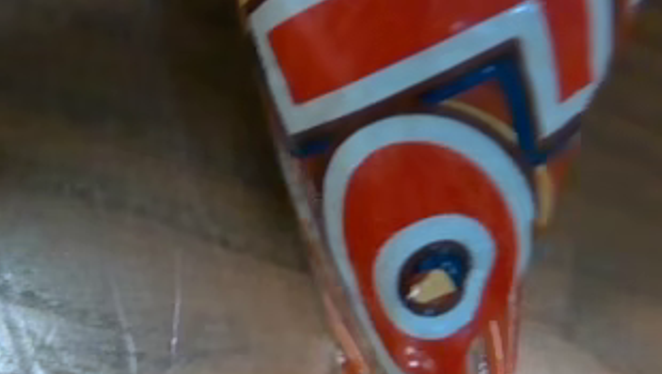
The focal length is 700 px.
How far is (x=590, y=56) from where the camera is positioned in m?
0.074

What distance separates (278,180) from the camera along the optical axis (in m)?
0.090

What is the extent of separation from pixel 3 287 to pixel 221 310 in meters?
0.029

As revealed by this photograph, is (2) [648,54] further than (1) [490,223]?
Yes

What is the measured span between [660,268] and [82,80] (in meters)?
0.097

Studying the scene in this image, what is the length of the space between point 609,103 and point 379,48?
51mm

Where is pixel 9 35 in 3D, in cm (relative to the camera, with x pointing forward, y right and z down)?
(7.1, -3.4, -1.6)

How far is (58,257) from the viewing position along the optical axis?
0.082 meters

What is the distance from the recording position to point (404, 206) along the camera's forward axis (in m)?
0.074

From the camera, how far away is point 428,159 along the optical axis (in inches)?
2.84

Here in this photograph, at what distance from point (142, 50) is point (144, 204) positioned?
0.019 meters

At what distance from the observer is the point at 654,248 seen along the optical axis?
4.70 inches

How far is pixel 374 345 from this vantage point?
83mm

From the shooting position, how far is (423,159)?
0.072 m

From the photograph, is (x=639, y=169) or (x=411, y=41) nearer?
(x=411, y=41)

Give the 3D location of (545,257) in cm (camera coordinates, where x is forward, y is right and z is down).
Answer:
(11.2, 3.3, 1.1)

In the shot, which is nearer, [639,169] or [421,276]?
[421,276]

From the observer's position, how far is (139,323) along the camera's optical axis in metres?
0.089

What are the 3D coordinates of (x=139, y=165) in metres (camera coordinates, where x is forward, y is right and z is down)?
(0.082, -0.023, -0.003)
